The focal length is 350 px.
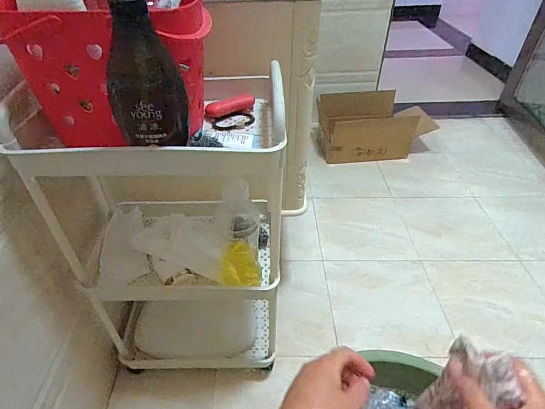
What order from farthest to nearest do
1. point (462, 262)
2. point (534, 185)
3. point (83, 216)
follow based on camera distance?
point (534, 185) > point (462, 262) > point (83, 216)

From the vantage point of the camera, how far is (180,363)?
0.781m

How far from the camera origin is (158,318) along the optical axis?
0.790 m

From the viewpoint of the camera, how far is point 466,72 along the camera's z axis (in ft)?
6.836

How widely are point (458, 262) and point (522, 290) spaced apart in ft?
0.538

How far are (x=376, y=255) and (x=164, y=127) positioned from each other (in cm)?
86.9

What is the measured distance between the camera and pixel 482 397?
0.332 metres

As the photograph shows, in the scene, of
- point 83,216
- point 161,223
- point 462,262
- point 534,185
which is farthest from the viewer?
point 534,185

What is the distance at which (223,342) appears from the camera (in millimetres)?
806

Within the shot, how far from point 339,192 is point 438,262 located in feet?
1.319

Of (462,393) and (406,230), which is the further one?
(406,230)

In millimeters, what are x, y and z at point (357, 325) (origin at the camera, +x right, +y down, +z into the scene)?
(216, 311, 901)

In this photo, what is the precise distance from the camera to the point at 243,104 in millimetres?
553

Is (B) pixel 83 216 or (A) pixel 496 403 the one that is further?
(B) pixel 83 216

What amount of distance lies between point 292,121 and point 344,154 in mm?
805

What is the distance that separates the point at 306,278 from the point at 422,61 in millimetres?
1776

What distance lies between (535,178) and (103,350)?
156.7 centimetres

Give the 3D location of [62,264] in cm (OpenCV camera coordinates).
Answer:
(-34.6, 9.8, 54.7)

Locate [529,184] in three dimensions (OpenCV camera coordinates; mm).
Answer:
(967, -76, 1364)

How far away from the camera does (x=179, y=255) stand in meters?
0.639

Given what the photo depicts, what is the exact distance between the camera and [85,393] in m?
0.644

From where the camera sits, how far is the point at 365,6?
4.558 feet

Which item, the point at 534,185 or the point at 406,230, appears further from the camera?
the point at 534,185
